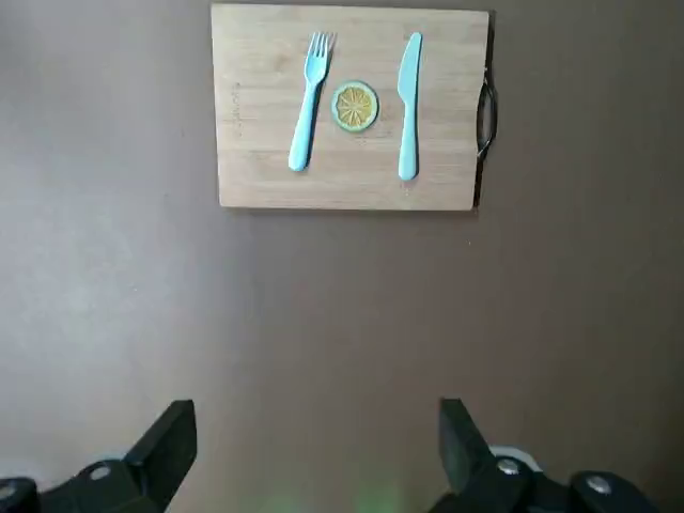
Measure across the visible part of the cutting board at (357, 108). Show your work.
Physical size ≈ 33.0 cm
Edge pixels: (215, 105), (476, 111)
Apparent size = √((476 − 215)² + (111 − 105)²) = 261 px
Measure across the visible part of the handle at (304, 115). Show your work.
Physical size ≈ 10.6 cm
Edge pixels: (296, 170), (309, 85)
Apparent size = √((309 − 296)² + (170 − 85)²) = 86 px
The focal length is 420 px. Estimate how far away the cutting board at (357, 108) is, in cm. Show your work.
Distance = focal length × physical size / apparent size = 420 × 33.0 / 261 = 53.1 cm
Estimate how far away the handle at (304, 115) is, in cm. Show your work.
Distance = focal length × physical size / apparent size = 420 × 10.6 / 86 = 51.8 cm
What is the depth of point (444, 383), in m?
0.620
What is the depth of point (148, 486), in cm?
10.6
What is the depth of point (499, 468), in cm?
9.6
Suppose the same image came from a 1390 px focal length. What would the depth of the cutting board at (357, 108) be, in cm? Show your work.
Distance = focal length × physical size / apparent size = 1390 × 33.0 / 261 = 175.7 cm
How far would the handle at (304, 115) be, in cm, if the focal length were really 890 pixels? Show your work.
Distance = focal length × physical size / apparent size = 890 × 10.6 / 86 = 109.7 cm
